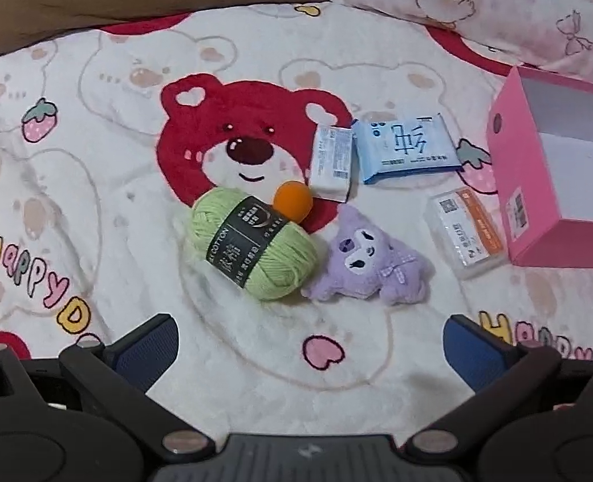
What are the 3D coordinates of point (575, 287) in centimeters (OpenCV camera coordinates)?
(31.5, 5.6, 40.8)

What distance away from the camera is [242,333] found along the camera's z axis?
0.375 m

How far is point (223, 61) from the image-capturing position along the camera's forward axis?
1.750ft

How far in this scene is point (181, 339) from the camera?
14.38 inches

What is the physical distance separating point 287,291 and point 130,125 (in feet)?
0.960

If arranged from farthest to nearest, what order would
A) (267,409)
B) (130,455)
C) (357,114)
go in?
1. (357,114)
2. (267,409)
3. (130,455)

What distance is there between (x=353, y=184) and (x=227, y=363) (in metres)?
0.237

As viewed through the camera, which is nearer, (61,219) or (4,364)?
(4,364)

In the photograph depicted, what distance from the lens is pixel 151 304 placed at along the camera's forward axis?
38.4 cm

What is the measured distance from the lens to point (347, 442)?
0.063 m

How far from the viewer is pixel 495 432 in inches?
2.55

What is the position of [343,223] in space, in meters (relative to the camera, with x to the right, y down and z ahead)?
(0.046, -0.017, 0.415)

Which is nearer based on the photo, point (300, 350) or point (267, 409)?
point (267, 409)

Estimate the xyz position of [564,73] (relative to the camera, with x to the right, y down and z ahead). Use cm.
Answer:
(43.1, -26.5, 54.7)

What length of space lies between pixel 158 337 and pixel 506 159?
440 millimetres

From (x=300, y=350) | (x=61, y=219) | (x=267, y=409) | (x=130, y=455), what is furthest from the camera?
(x=61, y=219)

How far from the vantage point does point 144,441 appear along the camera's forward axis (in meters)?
0.063

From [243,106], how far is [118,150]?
0.160 m

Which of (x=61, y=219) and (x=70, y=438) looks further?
(x=61, y=219)

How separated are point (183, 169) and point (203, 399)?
0.245 meters

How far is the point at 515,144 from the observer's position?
41.5cm

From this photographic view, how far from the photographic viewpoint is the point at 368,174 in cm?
46.4

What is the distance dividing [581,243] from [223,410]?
380 millimetres
